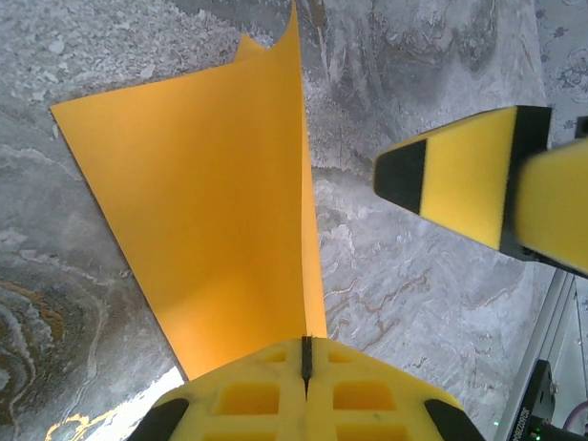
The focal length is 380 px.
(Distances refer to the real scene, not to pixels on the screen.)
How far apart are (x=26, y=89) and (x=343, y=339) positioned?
14.8cm

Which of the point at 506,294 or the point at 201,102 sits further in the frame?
the point at 506,294

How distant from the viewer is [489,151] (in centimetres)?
14.1

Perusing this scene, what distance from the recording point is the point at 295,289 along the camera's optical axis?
13.7cm

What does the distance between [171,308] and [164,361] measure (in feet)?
0.052

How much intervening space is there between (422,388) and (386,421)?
12 mm

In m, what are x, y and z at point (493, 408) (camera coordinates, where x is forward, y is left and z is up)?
(0.313, -0.171, -0.160)

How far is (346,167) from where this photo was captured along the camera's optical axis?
17.5 cm

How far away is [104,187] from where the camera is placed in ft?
0.332

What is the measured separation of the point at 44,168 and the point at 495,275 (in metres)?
0.331

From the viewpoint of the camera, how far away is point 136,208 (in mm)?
107

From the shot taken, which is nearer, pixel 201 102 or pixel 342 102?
pixel 201 102

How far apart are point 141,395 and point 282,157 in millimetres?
87

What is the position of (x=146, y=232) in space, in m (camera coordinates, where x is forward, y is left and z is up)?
(0.108, 0.043, -0.003)

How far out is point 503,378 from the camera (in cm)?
33.2

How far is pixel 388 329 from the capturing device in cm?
20.0

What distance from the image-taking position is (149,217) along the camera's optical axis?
0.358ft

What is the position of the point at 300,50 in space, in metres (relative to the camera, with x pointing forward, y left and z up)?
(0.153, -0.003, 0.070)

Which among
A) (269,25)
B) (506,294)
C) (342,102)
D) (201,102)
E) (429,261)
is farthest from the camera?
(506,294)

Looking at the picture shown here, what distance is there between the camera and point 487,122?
13.9 centimetres

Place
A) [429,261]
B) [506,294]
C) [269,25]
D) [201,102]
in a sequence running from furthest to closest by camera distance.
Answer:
1. [506,294]
2. [429,261]
3. [269,25]
4. [201,102]

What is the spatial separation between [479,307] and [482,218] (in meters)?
0.177

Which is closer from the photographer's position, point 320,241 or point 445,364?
point 320,241
